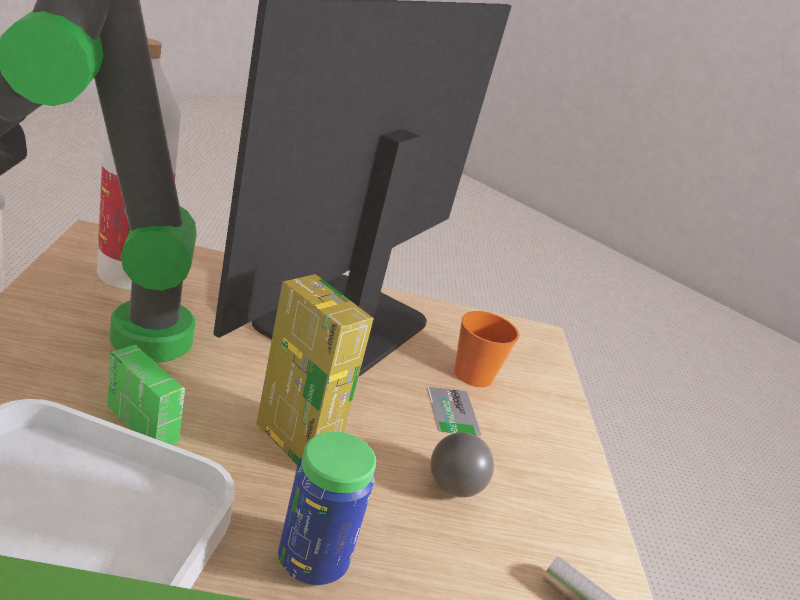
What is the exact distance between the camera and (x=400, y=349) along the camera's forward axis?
0.988 meters

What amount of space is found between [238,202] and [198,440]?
253 millimetres

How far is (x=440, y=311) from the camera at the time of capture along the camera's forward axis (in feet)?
3.634

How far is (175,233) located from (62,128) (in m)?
3.145

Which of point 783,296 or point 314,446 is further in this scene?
point 783,296

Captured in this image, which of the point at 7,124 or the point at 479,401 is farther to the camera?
the point at 479,401

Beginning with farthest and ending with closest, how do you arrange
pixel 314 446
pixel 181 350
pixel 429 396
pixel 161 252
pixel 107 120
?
pixel 429 396 > pixel 181 350 > pixel 161 252 > pixel 107 120 > pixel 314 446

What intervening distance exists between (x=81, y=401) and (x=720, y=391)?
8.508 ft

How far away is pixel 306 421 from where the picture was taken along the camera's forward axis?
72.2 centimetres

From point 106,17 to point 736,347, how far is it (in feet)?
10.169

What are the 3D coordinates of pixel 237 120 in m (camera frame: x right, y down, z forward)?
(-0.943, -1.042, 4.222)

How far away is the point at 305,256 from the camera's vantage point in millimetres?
826

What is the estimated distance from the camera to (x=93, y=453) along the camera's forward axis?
0.695 meters

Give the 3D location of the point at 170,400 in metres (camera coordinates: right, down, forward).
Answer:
(-0.220, 0.096, 0.698)

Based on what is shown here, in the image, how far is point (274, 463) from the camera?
745 mm

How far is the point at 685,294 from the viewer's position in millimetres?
3568

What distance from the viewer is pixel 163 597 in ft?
1.005
